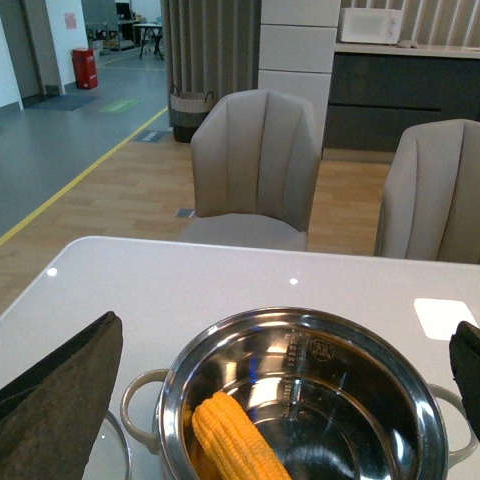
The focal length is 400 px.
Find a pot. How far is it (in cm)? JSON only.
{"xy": [429, 415], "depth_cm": 34.0}
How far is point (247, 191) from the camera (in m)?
1.60
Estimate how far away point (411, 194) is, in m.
1.12
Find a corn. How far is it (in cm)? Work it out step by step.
Position in the image: (234, 441)
Opposite edges: (213, 463), (259, 432)
Span in pixels = √((259 - 213)² + (463 - 432)²) = 55 px
Actual span ≈ 4.6 cm
Depth = focal length × actual span / span in pixels = 400 × 4.6 / 55 = 33.5 cm
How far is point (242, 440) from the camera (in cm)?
33.9
